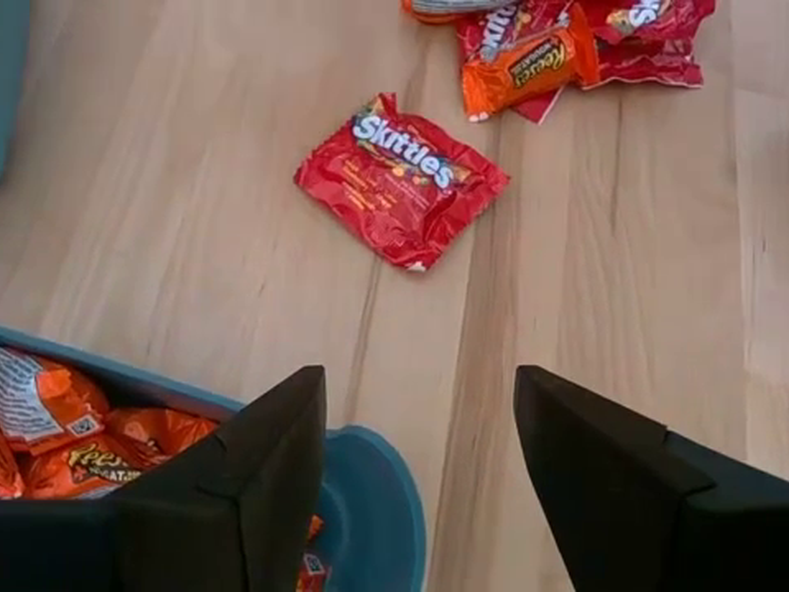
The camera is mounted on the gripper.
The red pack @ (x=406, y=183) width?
~3.2 in.
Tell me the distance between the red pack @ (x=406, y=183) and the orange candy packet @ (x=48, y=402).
~6.9 in.
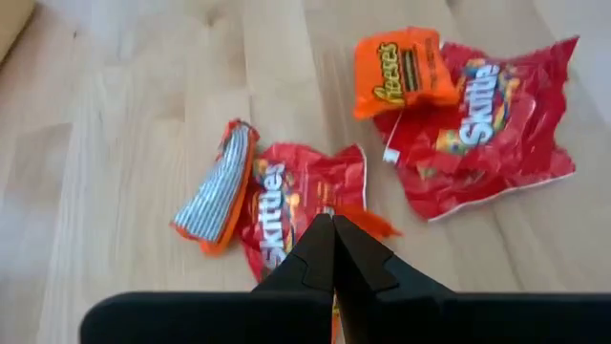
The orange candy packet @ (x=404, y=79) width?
~1.9 in.
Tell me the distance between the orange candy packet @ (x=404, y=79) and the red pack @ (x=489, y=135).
~2.1 in.
